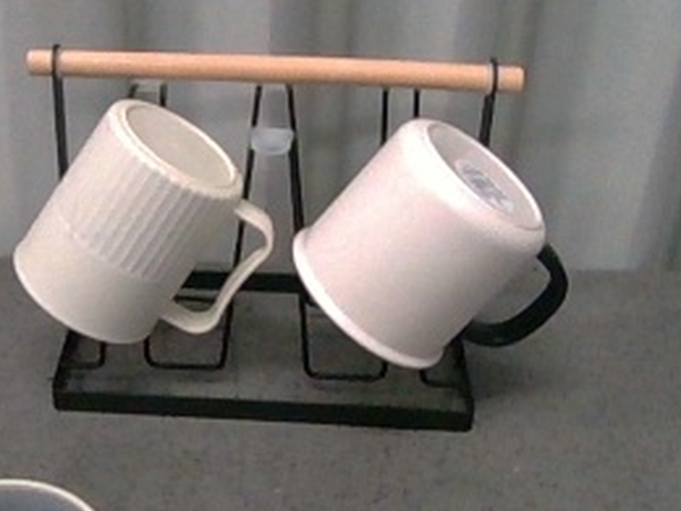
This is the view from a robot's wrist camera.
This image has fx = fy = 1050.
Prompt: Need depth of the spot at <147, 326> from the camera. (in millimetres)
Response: 520 mm.

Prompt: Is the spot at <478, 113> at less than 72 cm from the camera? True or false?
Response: True

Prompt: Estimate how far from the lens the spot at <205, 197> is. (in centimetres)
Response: Depth: 47.9 cm.

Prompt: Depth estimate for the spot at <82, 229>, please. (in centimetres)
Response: Around 48.2 cm.

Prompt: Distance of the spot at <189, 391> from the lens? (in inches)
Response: Depth: 22.4 in.

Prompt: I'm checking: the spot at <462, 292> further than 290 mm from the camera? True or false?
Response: True

